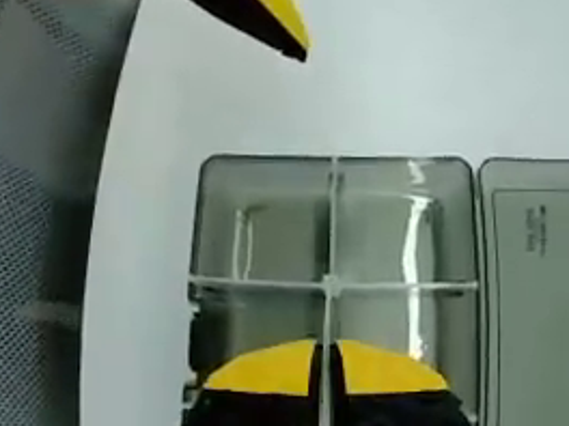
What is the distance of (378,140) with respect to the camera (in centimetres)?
23.5

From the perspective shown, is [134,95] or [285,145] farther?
[134,95]

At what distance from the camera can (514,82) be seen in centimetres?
23.2

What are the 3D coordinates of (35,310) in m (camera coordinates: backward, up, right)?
(-0.247, -0.066, -0.152)

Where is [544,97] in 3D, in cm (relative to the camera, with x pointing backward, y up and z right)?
(-22.7, 6.3, 15.1)

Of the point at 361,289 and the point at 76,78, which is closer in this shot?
the point at 361,289

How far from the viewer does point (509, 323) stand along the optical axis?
0.185m

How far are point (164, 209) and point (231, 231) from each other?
0.132 feet

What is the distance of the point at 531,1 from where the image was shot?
244mm

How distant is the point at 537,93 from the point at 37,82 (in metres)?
0.303

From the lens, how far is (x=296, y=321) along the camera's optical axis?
0.218 metres

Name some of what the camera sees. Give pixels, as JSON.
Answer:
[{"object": "clear divider", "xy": [330, 263]}]

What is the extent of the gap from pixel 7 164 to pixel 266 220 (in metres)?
0.159

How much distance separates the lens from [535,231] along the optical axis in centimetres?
18.8

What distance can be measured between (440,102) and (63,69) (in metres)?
0.233

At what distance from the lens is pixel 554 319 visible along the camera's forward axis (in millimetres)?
183

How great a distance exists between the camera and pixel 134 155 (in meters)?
0.253

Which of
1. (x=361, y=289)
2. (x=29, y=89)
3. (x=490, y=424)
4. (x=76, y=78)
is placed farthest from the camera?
(x=76, y=78)
